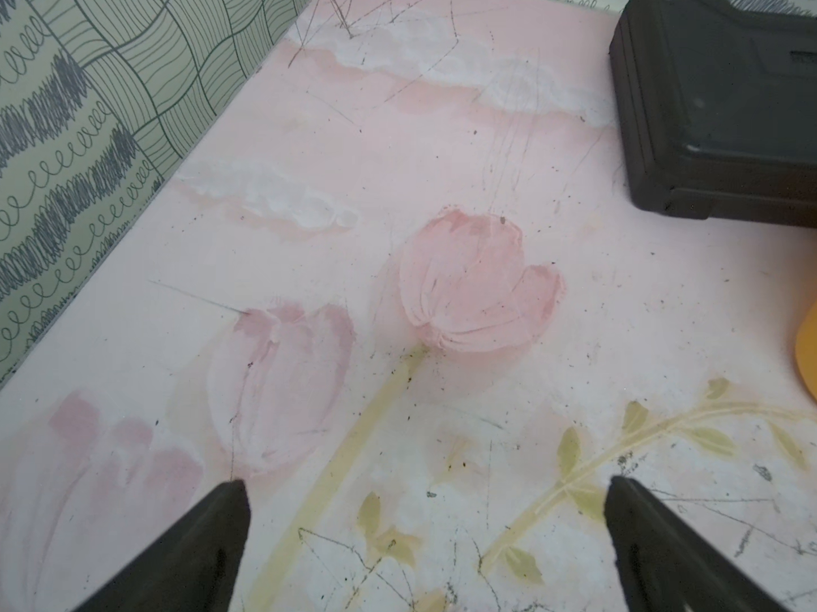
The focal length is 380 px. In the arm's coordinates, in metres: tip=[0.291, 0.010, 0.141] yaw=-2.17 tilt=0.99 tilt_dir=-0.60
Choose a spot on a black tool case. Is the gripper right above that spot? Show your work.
Black tool case: pixel (794, 120)
Where the gripper would land: (424, 514)
Error right in the picture ≈ 0.230 m
Error up in the picture ≈ 0.200 m
Picture right, in the arm's axes = (cos(yaw), sin(yaw)) = (cos(-2.17), sin(-2.17)) = (-0.564, -0.826)
Picture up, in the arm's axes = (-sin(yaw), cos(yaw)) = (0.826, -0.564)
Move = error right × picture right + error up × picture up = 0.230 × (-0.564, -0.826) + 0.200 × (0.826, -0.564) = (0.035, -0.303) m
New position = tip + move = (0.291, 0.010) + (0.035, -0.303) = (0.326, -0.293) m
Distance to move = √(0.035² + (-0.303)²) = 0.305 m
Lined up (within 0.02 m)? 0.305 ≥ 0.02, so no
